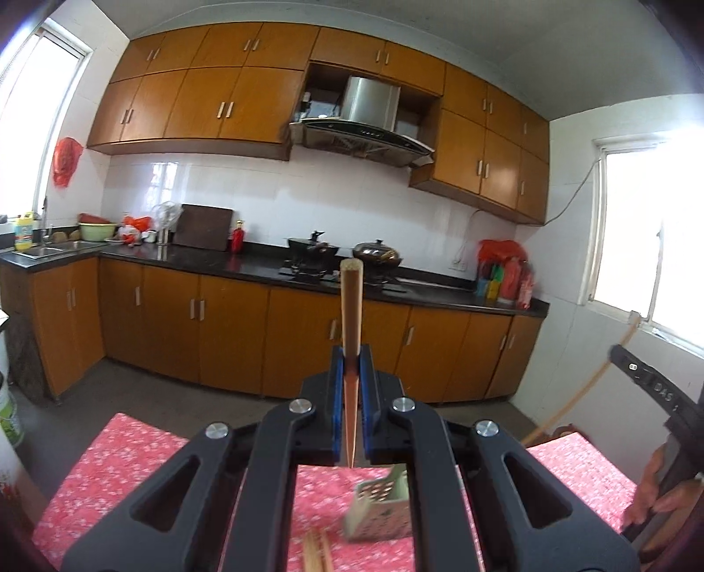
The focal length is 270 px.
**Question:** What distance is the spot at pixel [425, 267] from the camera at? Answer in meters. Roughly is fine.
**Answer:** The spot at pixel [425, 267] has a depth from the camera of 2.0 m.

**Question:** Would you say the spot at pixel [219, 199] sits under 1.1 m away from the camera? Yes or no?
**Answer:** no

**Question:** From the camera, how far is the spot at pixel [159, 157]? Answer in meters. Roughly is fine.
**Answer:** The distance from the camera to the spot at pixel [159, 157] is 1.5 m.

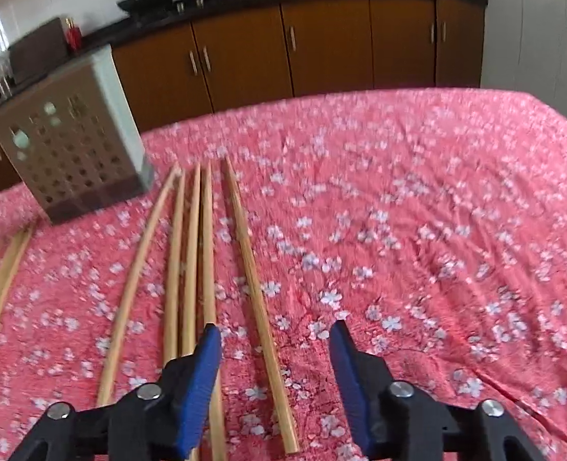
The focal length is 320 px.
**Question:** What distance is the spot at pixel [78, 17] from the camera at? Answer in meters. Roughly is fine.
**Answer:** The spot at pixel [78, 17] has a depth from the camera of 1.2 m.

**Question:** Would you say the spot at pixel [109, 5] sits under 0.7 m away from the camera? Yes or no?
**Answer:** no

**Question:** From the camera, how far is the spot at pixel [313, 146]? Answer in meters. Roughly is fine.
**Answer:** The distance from the camera to the spot at pixel [313, 146] is 0.3 m.

